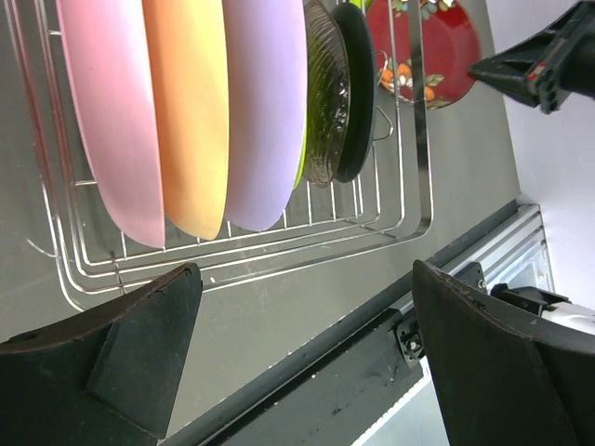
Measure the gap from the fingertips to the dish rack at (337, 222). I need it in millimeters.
287 millimeters from the fingertips.
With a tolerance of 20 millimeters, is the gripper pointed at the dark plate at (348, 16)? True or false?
False
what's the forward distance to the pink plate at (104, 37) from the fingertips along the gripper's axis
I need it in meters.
0.047 meters.
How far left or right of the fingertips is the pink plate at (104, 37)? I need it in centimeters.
Close to 7.0 centimeters to the left.
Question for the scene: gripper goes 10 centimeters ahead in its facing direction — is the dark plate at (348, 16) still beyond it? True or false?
True
